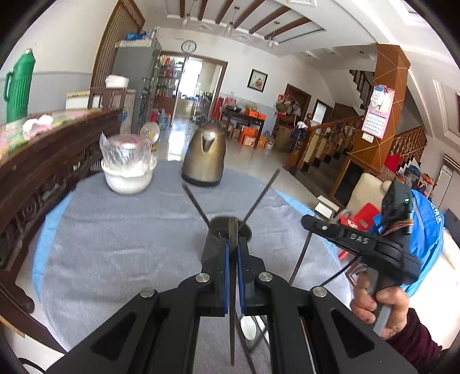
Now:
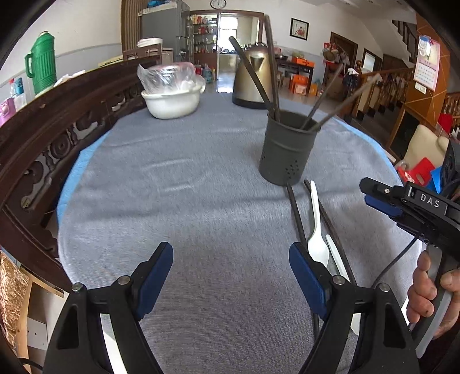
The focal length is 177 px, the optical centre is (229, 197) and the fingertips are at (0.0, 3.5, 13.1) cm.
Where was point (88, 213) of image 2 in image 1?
[65, 291]
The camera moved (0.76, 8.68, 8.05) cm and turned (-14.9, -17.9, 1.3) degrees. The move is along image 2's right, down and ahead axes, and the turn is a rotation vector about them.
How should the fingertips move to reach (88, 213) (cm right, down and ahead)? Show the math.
In image 1: (65, 291)
Lens distortion: too large to triangulate
Depth ≈ 21.3 cm
Right of the camera ≈ -22.4 cm
Down from the camera ≈ 2.5 cm
Offset = (right, down, depth) - fingertips = (-22.4, 2.5, 21.3) - (0.0, 3.5, 13.1) = (-22.4, -1.0, 8.2) cm
Between the fingers? no
